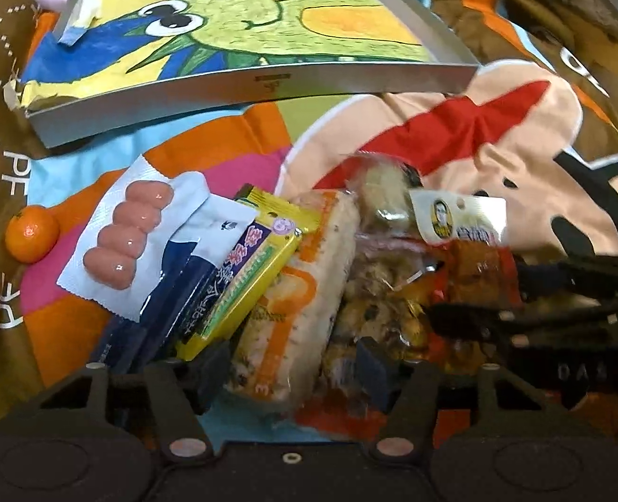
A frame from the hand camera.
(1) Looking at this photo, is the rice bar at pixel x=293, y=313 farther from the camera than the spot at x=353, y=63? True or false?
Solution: False
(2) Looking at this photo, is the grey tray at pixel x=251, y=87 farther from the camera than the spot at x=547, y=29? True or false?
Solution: False
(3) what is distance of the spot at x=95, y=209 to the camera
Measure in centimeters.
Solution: Approx. 18.7 centimeters
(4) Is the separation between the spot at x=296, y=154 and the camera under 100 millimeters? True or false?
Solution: False
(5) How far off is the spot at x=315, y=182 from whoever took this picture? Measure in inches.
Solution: Approx. 9.4 inches
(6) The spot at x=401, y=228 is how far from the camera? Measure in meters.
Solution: Approx. 0.203 meters
